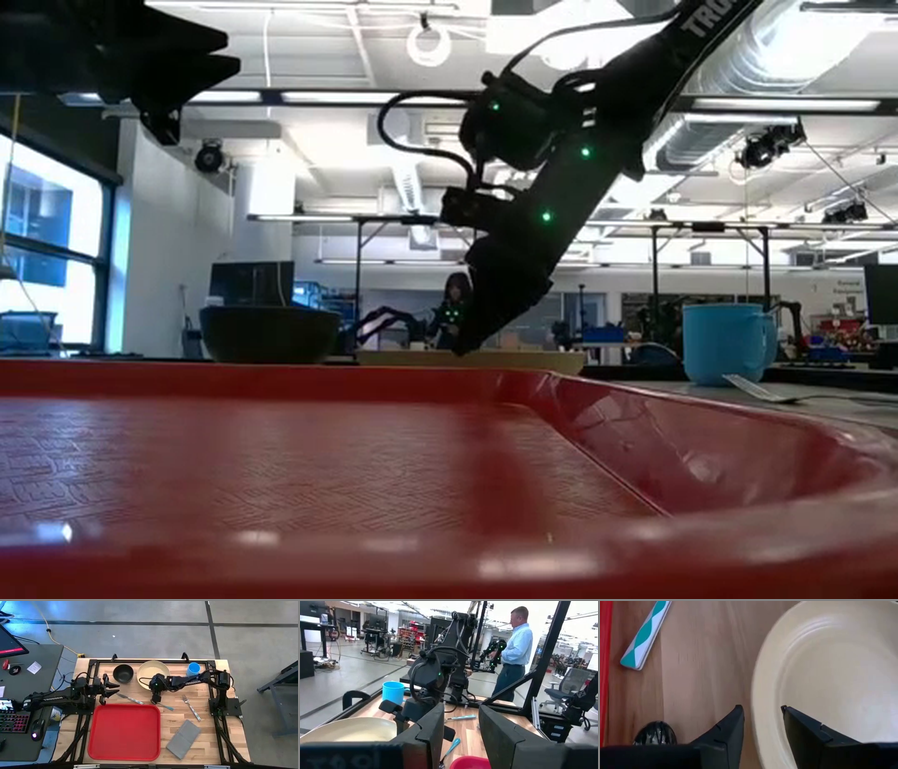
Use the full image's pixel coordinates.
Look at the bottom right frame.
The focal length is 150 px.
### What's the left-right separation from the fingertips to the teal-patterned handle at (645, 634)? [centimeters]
10.8 centimeters to the left

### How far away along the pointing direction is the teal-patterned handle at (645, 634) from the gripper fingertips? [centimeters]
5.0 centimeters

